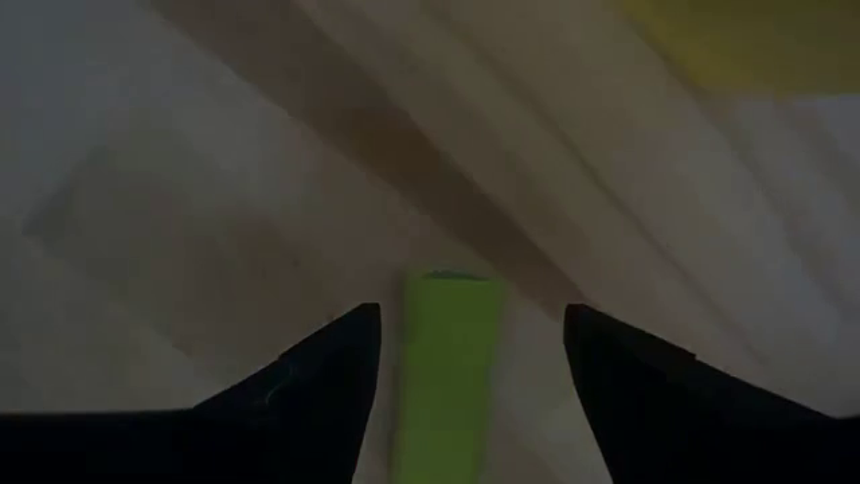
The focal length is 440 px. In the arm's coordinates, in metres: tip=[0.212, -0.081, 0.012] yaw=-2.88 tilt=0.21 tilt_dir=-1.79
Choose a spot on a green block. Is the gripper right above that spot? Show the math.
Green block: at (448, 363)
Going straight down, the gripper lands at: (462, 295)
Offset right in the picture ≈ -0.005 m
Offset up in the picture ≈ -0.022 m
Picture right, in the arm's axes = (cos(yaw), sin(yaw)) = (cos(-2.88), sin(-2.88)) = (-0.966, -0.259)
Picture up, in the arm's axes = (-sin(yaw), cos(yaw)) = (0.259, -0.966)
Move = offset right * picture right + offset up * picture up = -0.005 * (-0.966, -0.259) + (-0.022) * (0.259, -0.966) = (-0.001, 0.023) m
Target = tip + move = (0.212, -0.081) + (-0.001, 0.023) = (0.211, -0.058) m
Distance to move = sqrt((-0.001)^2 + 0.023^2) = 0.023 m
Lined up (within 0.02 m)? 0.023 >= 0.02, so no
